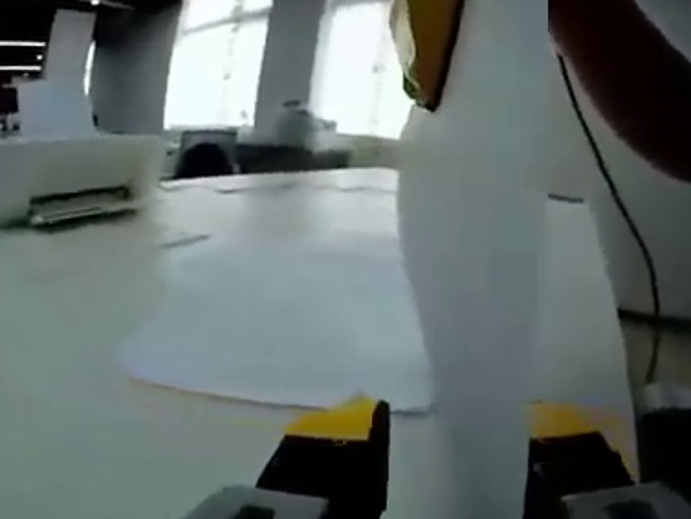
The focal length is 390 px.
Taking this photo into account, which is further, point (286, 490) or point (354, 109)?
point (354, 109)

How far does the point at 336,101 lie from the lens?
2.830 meters

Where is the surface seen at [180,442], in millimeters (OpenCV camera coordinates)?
(-101, 106, 193)

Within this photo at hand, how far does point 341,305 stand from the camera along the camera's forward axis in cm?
39.2

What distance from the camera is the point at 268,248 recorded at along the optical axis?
56.5 centimetres

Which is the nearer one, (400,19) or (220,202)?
(400,19)

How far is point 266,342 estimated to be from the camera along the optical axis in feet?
1.024

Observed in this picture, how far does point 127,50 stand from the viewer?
4.532 metres

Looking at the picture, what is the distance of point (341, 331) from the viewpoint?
1.114 feet

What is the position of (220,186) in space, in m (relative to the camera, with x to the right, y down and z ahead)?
(-0.380, -0.207, 1.103)

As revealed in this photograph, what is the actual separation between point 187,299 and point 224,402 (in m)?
0.171

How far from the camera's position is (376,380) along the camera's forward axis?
0.879 feet

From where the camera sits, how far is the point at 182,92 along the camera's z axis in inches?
154.18

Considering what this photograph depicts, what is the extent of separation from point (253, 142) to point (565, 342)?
269.6 centimetres

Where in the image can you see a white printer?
(72, 176)

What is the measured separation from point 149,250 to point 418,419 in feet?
1.475

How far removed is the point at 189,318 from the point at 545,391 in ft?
1.003

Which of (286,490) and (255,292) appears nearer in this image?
(286,490)
